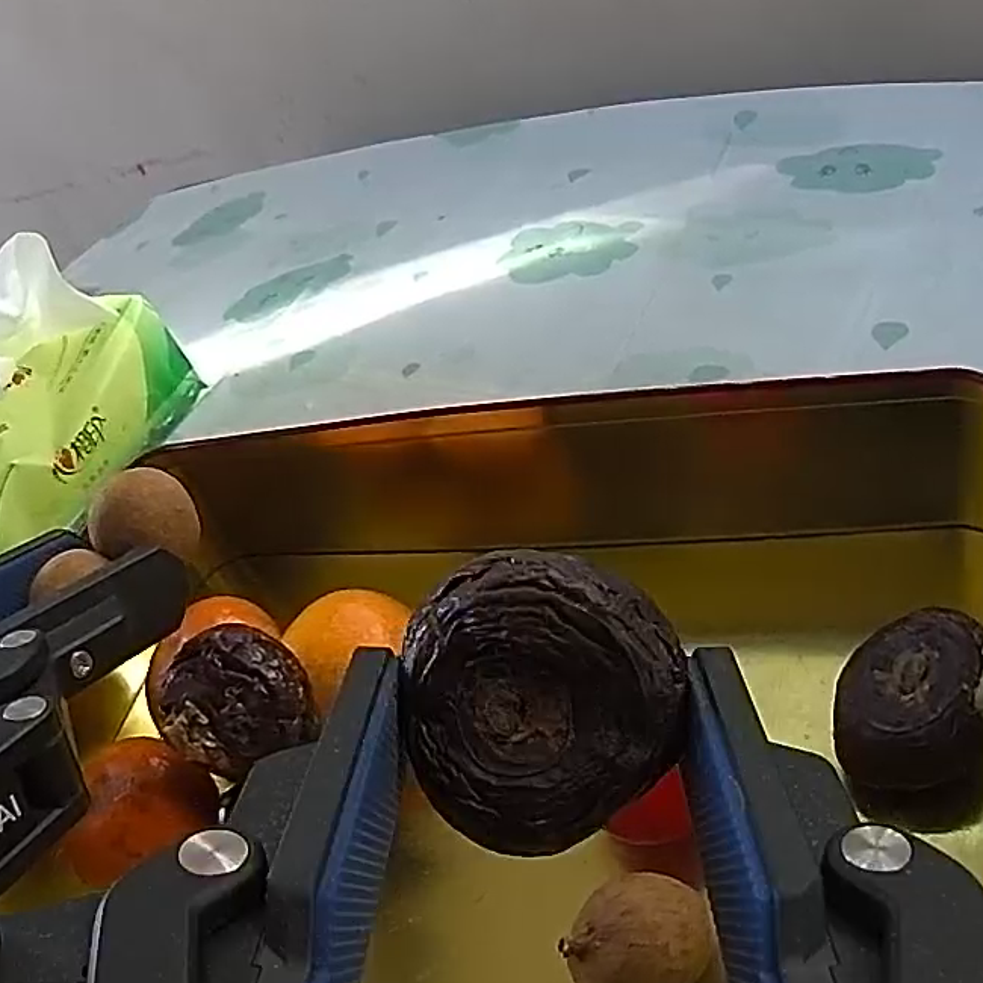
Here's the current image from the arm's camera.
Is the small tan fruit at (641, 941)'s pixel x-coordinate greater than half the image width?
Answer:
Yes
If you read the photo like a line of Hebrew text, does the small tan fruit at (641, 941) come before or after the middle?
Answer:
Before
